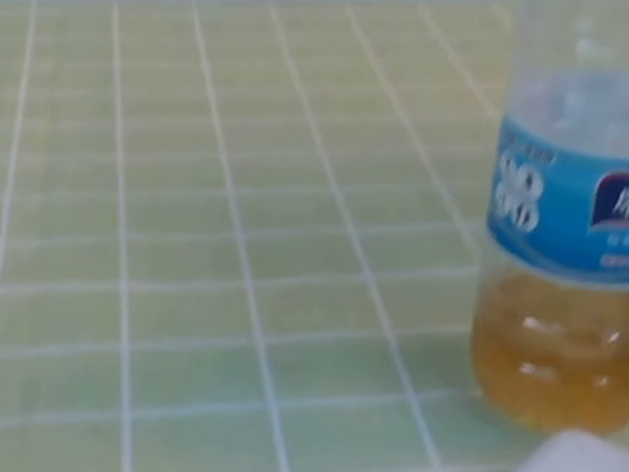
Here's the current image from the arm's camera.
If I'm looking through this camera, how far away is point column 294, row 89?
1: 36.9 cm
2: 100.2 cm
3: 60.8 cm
3

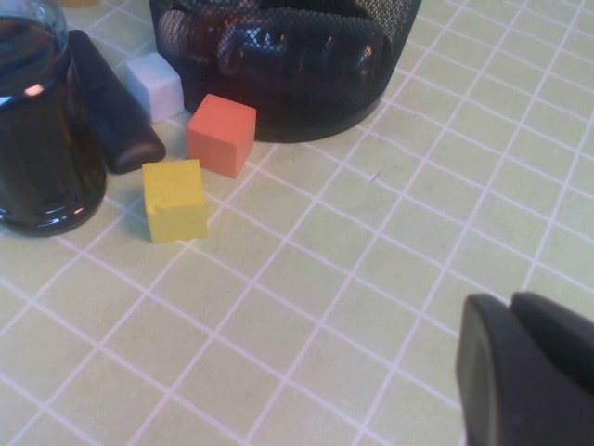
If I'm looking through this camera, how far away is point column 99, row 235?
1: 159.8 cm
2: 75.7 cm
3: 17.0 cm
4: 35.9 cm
4

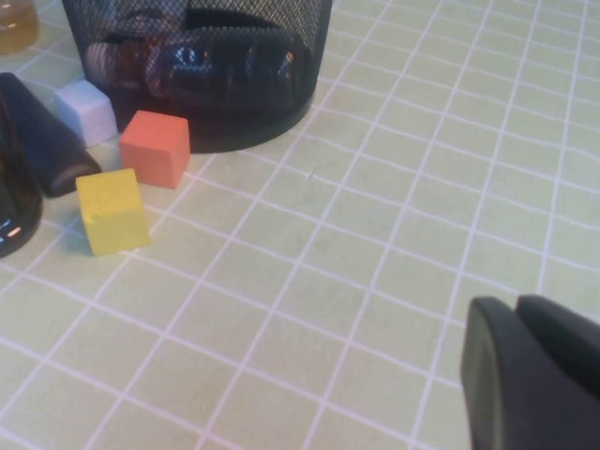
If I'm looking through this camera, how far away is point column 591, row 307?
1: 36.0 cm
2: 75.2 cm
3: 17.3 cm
1

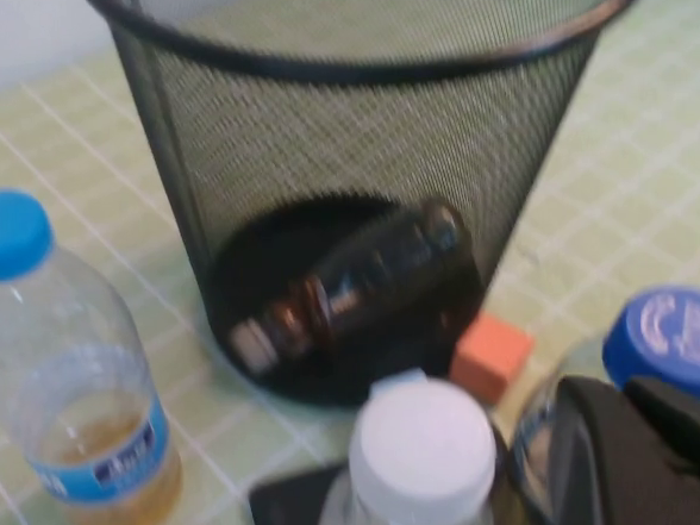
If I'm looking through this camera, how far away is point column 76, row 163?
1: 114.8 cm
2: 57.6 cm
2

